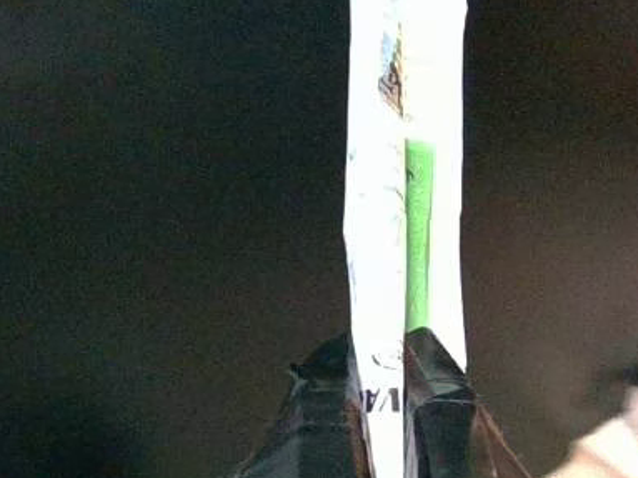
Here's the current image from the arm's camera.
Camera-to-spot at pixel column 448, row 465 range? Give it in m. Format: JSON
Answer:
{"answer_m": 0.069}
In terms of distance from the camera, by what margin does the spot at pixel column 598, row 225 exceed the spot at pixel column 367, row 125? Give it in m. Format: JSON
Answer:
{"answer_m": 0.774}
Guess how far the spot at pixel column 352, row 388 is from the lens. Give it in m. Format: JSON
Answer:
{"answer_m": 0.080}
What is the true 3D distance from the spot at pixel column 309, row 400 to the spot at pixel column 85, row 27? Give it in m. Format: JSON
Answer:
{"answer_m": 0.432}
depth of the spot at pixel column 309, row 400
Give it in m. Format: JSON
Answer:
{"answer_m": 0.076}
